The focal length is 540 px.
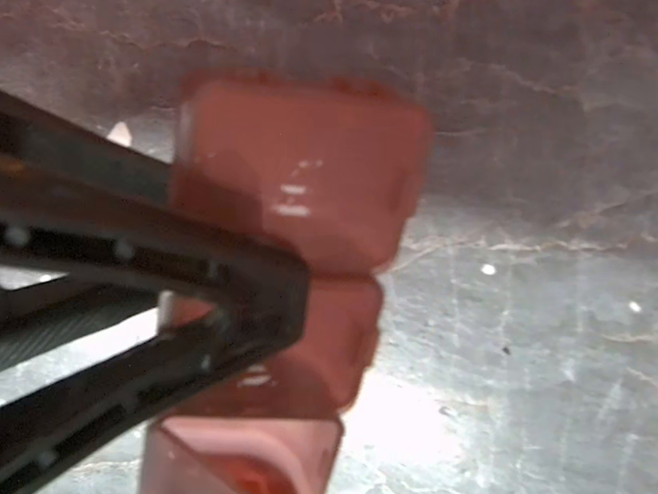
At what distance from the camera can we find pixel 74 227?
0.210 feet

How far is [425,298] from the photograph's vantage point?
7.34 inches

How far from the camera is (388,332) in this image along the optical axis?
0.621 feet

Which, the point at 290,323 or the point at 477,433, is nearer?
the point at 290,323

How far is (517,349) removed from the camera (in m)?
0.188

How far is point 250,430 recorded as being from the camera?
0.332 feet

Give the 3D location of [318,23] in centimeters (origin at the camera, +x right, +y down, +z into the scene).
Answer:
(-0.5, -6.4, 17.0)

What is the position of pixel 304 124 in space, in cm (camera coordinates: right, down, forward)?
(-0.4, -1.8, 8.5)

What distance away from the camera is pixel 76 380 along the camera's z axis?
8.0cm

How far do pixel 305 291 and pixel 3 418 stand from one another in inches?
2.05

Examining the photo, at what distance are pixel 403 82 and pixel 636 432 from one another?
119 millimetres

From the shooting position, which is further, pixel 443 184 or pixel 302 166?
pixel 443 184

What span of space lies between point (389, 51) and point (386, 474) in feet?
0.431

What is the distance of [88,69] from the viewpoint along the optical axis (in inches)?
6.88

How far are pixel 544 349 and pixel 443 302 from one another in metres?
0.031

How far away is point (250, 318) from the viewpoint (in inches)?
3.48

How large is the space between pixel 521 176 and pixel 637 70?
36 mm

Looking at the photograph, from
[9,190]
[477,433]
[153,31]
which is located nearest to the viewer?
[9,190]

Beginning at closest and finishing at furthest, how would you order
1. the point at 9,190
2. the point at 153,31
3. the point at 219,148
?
1. the point at 9,190
2. the point at 219,148
3. the point at 153,31

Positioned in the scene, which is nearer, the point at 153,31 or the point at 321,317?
the point at 321,317

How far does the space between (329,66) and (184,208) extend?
10.2 cm

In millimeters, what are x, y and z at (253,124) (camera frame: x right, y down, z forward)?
(-12, -18, 82)

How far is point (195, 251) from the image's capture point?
7.7 centimetres
